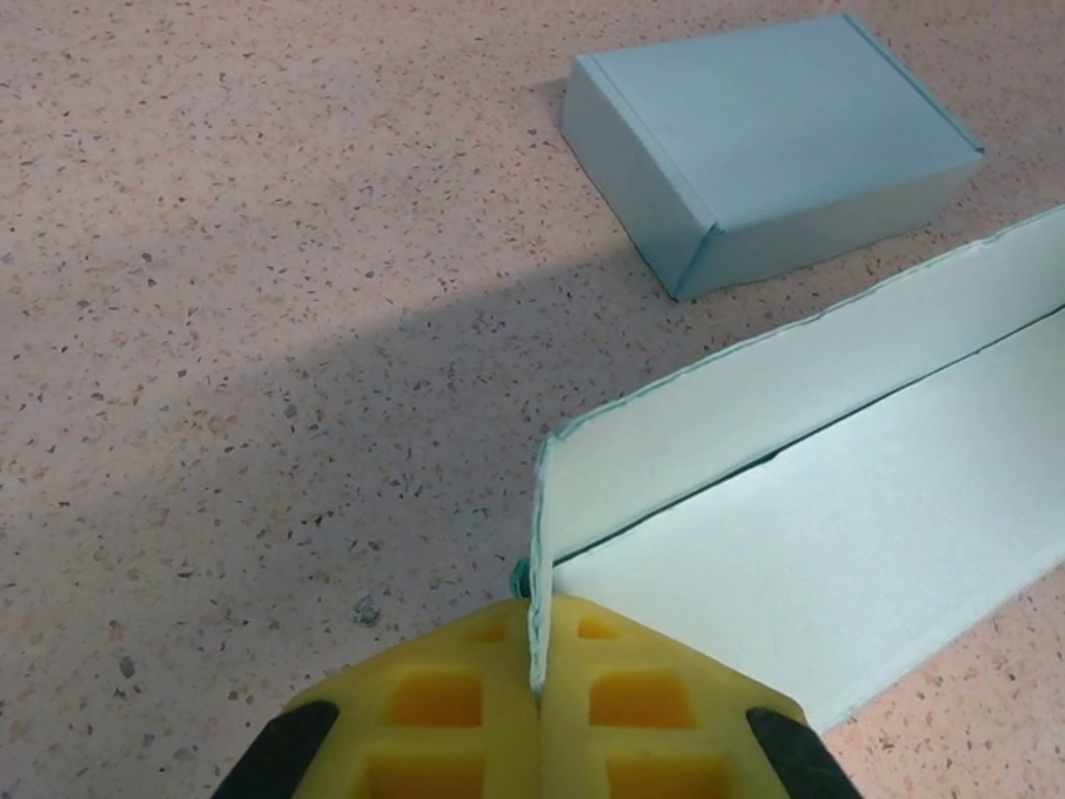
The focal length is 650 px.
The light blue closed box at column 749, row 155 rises 42 mm from the floor.
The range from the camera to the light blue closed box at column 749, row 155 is 251 mm.
